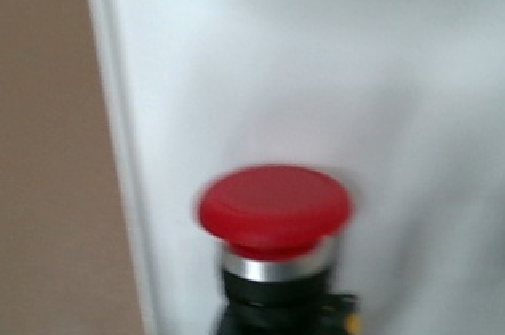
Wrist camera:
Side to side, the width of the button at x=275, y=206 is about 4.2cm.
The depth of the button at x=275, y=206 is 16.2cm.
